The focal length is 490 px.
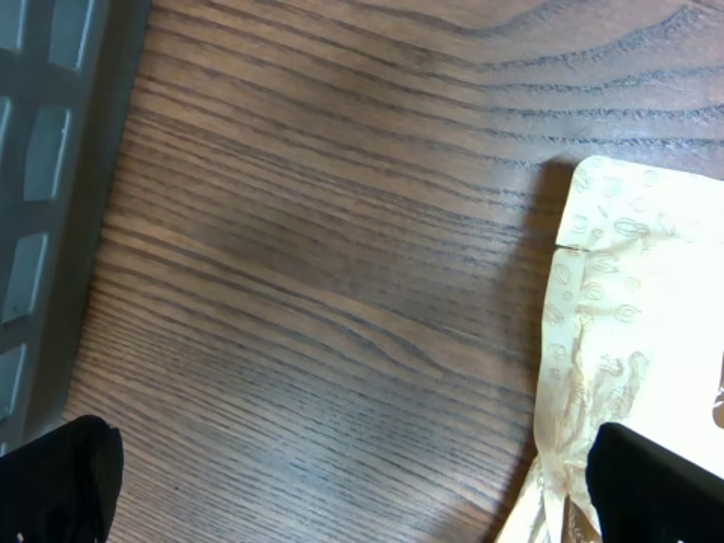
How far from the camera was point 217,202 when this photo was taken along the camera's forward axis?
0.178 meters

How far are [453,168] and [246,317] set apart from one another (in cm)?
9.2

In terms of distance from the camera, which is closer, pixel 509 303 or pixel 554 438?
pixel 554 438

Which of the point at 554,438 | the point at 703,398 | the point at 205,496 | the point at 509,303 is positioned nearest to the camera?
the point at 703,398

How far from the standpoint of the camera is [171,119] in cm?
17.5

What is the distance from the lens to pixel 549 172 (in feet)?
0.526

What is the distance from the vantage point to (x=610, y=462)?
9.0cm

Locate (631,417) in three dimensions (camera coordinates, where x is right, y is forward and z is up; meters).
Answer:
(0.070, 0.128, -0.038)

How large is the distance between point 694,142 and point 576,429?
0.095 metres

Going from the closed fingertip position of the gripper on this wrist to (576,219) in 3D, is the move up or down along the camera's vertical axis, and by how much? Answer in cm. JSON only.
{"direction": "up", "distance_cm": 4.8}

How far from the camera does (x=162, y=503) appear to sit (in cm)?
20.4

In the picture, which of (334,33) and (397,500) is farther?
(397,500)

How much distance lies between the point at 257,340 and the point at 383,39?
4.52 inches

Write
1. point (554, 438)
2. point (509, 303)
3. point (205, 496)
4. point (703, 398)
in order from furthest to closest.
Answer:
point (205, 496) → point (509, 303) → point (554, 438) → point (703, 398)

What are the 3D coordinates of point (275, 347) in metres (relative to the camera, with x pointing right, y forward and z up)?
(-0.033, 0.184, -0.029)

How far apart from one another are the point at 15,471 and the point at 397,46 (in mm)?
151

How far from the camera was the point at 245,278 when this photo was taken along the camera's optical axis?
0.181m

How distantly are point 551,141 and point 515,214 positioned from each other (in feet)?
0.085

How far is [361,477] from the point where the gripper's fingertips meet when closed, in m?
0.103

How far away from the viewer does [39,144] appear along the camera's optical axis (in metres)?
0.123

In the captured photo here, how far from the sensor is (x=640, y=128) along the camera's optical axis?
15.5 centimetres

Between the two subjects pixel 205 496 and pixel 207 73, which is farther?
pixel 205 496

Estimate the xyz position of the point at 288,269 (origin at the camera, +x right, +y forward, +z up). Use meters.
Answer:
(-0.027, 0.178, 0.001)

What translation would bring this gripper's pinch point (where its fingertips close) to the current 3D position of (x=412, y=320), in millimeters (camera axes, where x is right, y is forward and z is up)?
(22, 80, 16)

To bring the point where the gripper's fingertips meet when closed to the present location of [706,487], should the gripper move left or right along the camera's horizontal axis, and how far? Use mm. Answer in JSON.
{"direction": "right", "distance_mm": 52}

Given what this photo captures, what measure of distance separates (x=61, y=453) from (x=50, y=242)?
3.35 inches

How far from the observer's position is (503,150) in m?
0.161
